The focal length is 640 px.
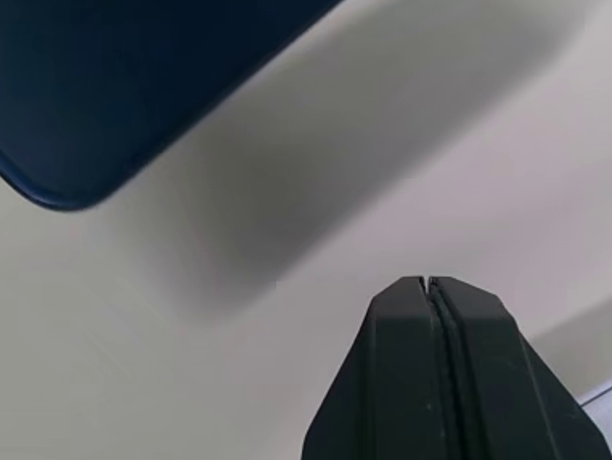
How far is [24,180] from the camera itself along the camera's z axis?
0.436 feet

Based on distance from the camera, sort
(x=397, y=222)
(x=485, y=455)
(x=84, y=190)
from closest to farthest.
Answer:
(x=485, y=455)
(x=84, y=190)
(x=397, y=222)

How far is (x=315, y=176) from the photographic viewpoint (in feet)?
0.62

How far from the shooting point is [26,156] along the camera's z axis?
0.13 meters

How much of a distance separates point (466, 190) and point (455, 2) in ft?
0.26

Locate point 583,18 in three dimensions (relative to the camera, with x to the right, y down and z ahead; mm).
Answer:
(101, -77, 224)

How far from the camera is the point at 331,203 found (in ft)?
0.61

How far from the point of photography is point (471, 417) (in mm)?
63

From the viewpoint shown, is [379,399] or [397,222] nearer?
[379,399]

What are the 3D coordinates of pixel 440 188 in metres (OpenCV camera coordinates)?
(0.041, -0.012, 0.189)

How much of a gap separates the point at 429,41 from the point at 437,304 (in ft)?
0.51

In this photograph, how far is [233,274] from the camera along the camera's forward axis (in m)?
0.17

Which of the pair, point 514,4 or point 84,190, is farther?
point 514,4

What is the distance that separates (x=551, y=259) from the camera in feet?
0.58

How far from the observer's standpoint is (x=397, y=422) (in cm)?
6.2

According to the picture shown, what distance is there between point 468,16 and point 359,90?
0.177 ft

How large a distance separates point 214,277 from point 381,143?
6.6cm

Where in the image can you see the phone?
(140, 31)
